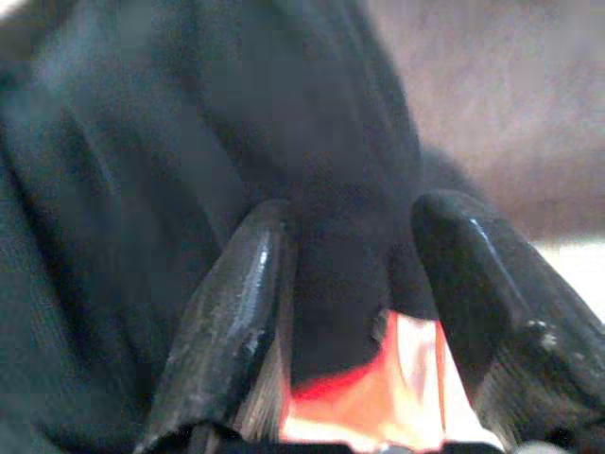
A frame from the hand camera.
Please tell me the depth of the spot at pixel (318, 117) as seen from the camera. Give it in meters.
I'd estimate 0.105 m.

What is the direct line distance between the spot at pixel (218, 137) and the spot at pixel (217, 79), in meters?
The distance is about 0.015 m.

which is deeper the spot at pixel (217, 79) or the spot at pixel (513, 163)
It would be the spot at pixel (513, 163).

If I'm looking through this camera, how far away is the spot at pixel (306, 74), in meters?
It's about 0.103 m away.

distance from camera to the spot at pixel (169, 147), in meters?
Its depth is about 0.092 m.

